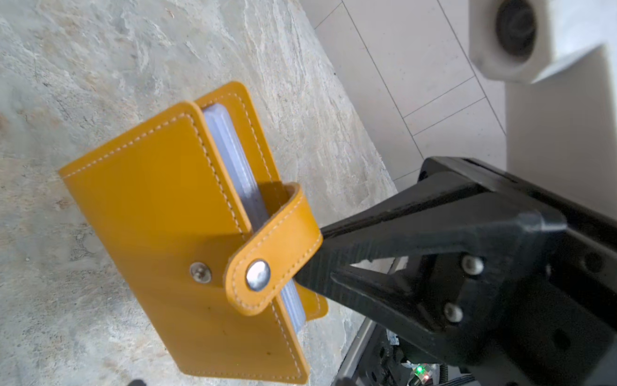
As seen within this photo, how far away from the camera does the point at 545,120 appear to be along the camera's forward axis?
135mm

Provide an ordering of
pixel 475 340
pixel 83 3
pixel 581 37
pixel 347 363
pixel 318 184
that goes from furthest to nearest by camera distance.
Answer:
pixel 318 184
pixel 347 363
pixel 83 3
pixel 475 340
pixel 581 37

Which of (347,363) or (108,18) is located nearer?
(108,18)

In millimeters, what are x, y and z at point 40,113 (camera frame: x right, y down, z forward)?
(-190, -54, 192)

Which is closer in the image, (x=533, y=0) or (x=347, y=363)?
(x=533, y=0)

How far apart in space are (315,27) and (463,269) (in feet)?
2.130

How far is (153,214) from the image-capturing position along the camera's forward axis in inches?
3.76

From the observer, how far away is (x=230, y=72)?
1.242 ft

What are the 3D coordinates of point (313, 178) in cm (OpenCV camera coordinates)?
(0.2, -1.6, 43.8)

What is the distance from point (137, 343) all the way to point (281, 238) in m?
0.159

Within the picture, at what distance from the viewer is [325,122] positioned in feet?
1.719

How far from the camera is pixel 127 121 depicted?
9.64 inches

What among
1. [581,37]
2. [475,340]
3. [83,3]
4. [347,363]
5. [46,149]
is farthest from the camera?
[347,363]

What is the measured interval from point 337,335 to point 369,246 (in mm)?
267

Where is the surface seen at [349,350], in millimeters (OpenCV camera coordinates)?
(44, 171, 371)

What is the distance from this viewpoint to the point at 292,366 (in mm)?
117

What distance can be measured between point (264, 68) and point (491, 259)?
0.388m

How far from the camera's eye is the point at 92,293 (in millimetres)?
178

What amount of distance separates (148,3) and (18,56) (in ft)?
0.513

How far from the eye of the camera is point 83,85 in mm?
225

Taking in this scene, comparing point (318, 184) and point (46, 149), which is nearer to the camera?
point (46, 149)

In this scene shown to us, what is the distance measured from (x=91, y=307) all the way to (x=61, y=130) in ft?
0.401

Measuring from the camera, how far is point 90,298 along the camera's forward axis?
0.578 ft
